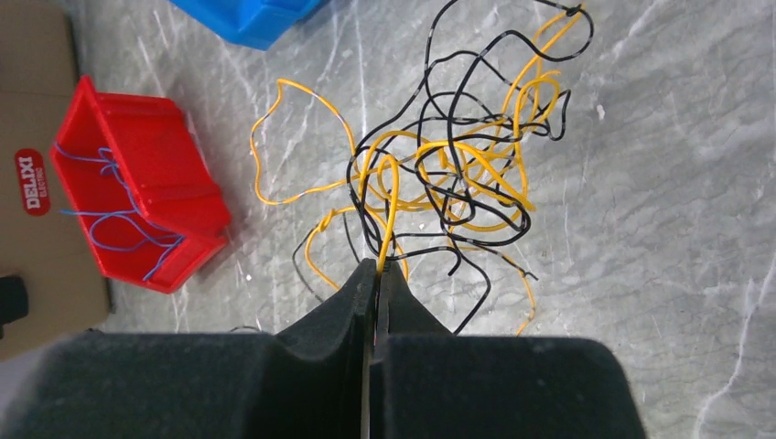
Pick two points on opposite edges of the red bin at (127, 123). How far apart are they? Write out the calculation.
Actual size ≈ 19.8 cm
Edge pixels: (85, 77), (185, 280)
Size in the image = √((185 − 85)² + (280 − 77)²) = 226 px
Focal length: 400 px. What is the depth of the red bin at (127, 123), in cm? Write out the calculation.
Distance = focal length × actual size / size in the image = 400 × 19.8 / 226 = 35.0 cm
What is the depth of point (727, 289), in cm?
19.5
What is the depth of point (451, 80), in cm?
25.1
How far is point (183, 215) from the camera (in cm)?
34.1
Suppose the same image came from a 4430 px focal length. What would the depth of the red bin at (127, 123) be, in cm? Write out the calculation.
Distance = focal length × actual size / size in the image = 4430 × 19.8 / 226 = 388.1 cm
